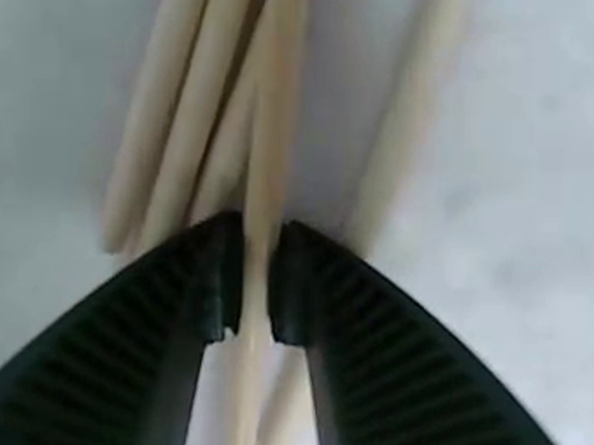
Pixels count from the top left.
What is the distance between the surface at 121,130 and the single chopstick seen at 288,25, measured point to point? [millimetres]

That's roughly 32 millimetres.

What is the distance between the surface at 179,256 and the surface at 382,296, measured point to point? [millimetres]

That's roughly 31 millimetres.

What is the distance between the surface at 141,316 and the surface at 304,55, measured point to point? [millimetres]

That's roughly 45 millimetres.

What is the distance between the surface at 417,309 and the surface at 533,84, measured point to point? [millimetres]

That's roughly 36 millimetres.

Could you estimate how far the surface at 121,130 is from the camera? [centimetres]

It's 12.7 centimetres away.

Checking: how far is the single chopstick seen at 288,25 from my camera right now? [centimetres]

It's 11.7 centimetres away.

